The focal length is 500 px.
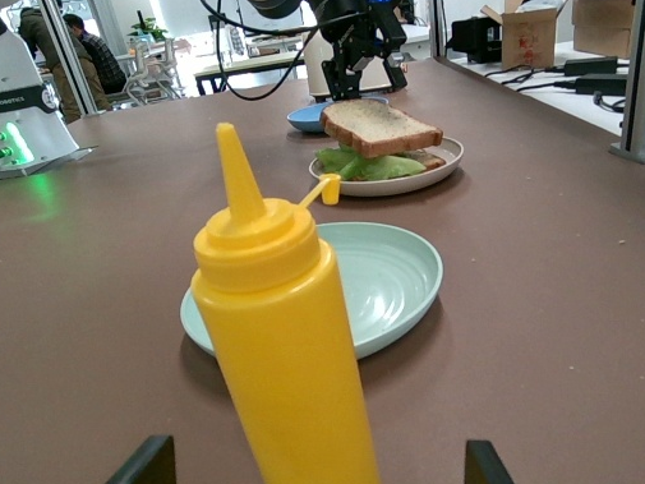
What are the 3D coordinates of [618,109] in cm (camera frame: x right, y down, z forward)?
(47.8, -21.5, 77.3)

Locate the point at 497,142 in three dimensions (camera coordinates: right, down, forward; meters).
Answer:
(0.252, -0.143, 0.703)

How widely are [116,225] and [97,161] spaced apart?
44.4 cm

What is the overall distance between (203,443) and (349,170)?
0.385 meters

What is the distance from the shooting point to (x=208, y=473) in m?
0.258

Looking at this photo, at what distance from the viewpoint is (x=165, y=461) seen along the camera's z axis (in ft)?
0.471

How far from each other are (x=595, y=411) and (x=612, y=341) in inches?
2.50

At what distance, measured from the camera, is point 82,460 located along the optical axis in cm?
28.3

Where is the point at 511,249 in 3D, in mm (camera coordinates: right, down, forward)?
(163, 7, 416)

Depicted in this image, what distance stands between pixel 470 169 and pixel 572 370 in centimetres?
38.5

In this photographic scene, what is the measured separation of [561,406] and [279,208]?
0.199 m

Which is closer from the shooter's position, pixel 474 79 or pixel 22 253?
pixel 22 253

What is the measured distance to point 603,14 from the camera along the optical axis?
125.4 cm

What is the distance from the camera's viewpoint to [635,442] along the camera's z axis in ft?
0.734

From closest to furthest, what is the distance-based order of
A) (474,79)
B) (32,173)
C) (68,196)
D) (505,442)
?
(505,442) < (68,196) < (32,173) < (474,79)

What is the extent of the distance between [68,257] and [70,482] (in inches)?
14.23

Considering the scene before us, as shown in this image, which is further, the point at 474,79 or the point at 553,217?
the point at 474,79

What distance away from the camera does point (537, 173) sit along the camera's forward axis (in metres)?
0.571

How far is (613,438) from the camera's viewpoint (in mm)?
228

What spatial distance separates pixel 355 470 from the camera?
7.32 inches

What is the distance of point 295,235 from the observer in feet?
0.478

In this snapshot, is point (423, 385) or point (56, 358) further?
point (56, 358)

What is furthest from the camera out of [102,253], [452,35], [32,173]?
[452,35]
